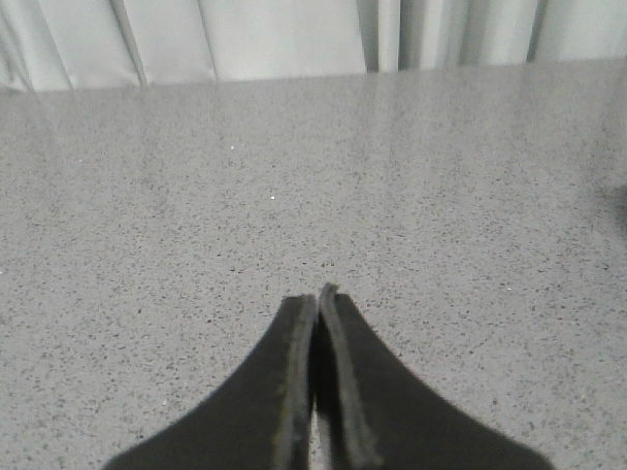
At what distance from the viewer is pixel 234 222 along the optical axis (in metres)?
0.410

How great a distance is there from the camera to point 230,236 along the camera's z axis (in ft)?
1.298

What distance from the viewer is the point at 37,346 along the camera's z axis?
31.6 cm

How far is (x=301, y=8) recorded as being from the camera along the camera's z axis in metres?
0.597

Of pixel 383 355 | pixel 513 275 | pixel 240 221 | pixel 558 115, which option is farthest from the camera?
pixel 558 115

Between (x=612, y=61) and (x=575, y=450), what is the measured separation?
57.8 cm

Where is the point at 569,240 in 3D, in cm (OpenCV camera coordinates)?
(19.0, 0.4, 37.7)

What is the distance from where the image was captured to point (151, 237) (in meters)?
0.398

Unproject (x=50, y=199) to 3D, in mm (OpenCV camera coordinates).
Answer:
(-230, -31, 446)

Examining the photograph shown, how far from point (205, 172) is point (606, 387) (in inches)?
13.89

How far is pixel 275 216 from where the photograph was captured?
0.413 m

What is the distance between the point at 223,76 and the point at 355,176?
0.955 ft

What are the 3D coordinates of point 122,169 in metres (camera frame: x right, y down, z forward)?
(-0.182, -0.063, 0.483)

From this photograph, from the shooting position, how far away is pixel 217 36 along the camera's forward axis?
0.623 metres

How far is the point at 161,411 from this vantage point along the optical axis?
27.8 cm

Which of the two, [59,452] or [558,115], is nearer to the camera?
[59,452]

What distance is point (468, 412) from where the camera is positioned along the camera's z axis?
10.64 inches

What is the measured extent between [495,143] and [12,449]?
0.452 meters

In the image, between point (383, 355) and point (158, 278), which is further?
point (158, 278)

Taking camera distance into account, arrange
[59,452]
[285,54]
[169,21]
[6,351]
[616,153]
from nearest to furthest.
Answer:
[59,452], [6,351], [616,153], [169,21], [285,54]

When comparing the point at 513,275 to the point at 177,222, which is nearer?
the point at 513,275

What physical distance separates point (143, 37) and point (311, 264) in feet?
1.322

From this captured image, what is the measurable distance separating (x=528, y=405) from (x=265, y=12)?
0.516m
